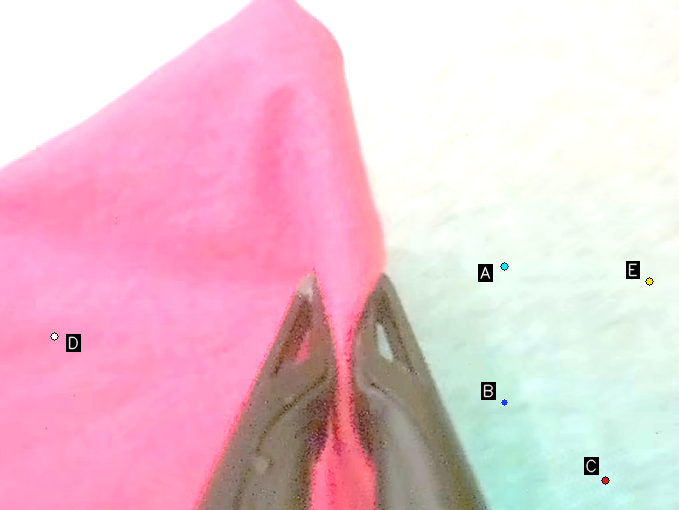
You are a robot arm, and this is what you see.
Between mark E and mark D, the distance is 0.144 m.
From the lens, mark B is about 0.135 m away.
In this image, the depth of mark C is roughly 0.126 m.
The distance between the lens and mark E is 0.140 m.
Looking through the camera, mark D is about 0.137 m away.
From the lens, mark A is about 0.146 m away.
